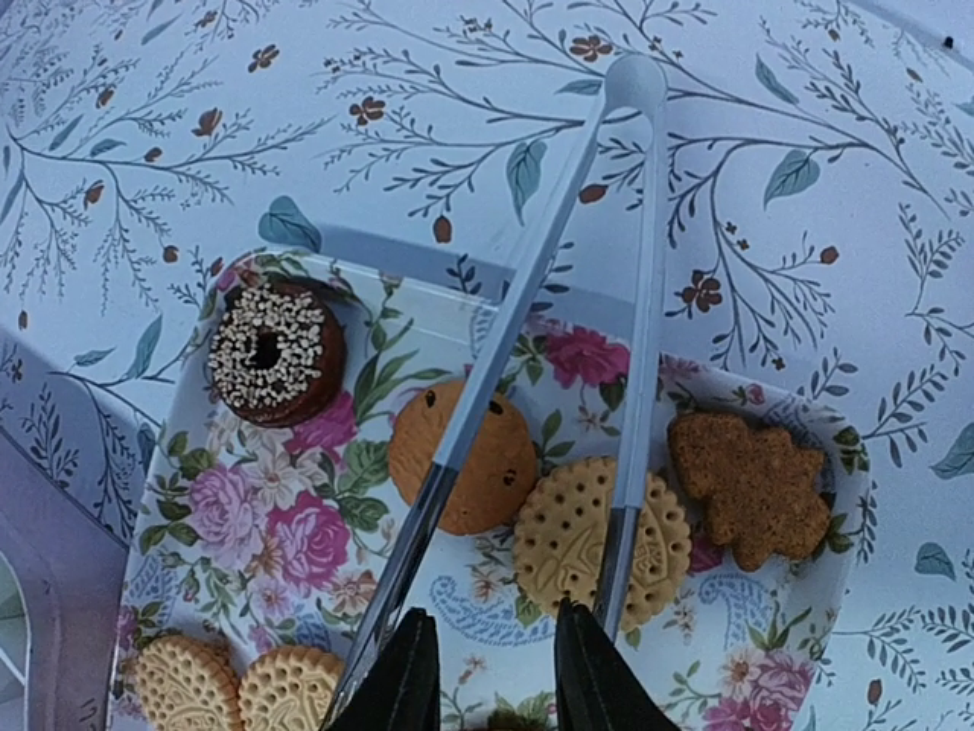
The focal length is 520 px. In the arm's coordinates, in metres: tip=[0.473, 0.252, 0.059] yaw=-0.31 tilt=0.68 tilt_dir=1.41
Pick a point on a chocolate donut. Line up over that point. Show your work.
Chocolate donut: pixel (279, 341)
Where the gripper would land: (514, 584)
Gap right in the picture ≈ -0.067 m
Gap up in the picture ≈ 0.070 m
Picture right, in the arm's axes = (cos(yaw), sin(yaw)) = (cos(-0.31), sin(-0.31)) = (0.952, -0.305)
Picture up, in the arm's axes = (-sin(yaw), cos(yaw)) = (0.305, 0.952)
Move = gap right · picture right + gap up · picture up = -0.067 · (0.952, -0.305) + 0.070 · (0.305, 0.952) = (-0.042, 0.087) m
New position = tip + move = (0.473, 0.252) + (-0.042, 0.087) = (0.431, 0.339) m
Distance to move = √((-0.042)² + 0.087²) = 0.097 m
Lined up before the move (within 0.02 m)? 0.097 ≥ 0.02, so no
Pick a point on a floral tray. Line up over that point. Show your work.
Floral tray: pixel (265, 532)
Where the gripper would land: (514, 584)
Gap right in the picture ≈ -0.080 m
Gap up in the picture ≈ 0.012 m
Picture right, in the arm's axes = (cos(yaw), sin(yaw)) = (cos(-0.31), sin(-0.31)) = (0.952, -0.305)
Picture up, in the arm's axes = (-sin(yaw), cos(yaw)) = (0.305, 0.952)
Move = gap right · picture right + gap up · picture up = -0.080 · (0.952, -0.305) + 0.012 · (0.305, 0.952) = (-0.072, 0.036) m
New position = tip + move = (0.473, 0.252) + (-0.072, 0.036) = (0.401, 0.288) m
Distance to move = √((-0.072)² + 0.036²) = 0.080 m
Lined up before the move (within 0.02 m)? 0.080 ≥ 0.02, so no
